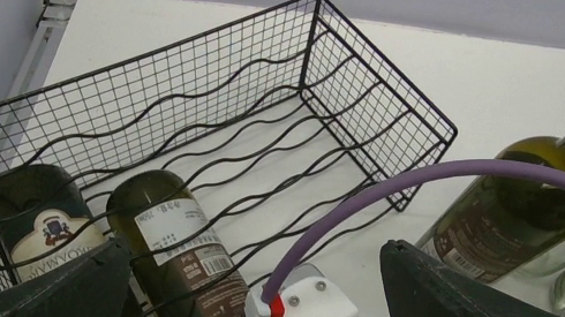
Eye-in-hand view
Comparing the rack @ column 285, row 89 and the label, the object at the smaller distance from the gripper's fingertips is the label.
The translation of the bottle @ column 502, row 221 that puts it where the label @ column 54, row 228 is, in camera coordinates, is 33.1 centimeters left, 0.8 centimeters down and 4.7 centimeters forward.
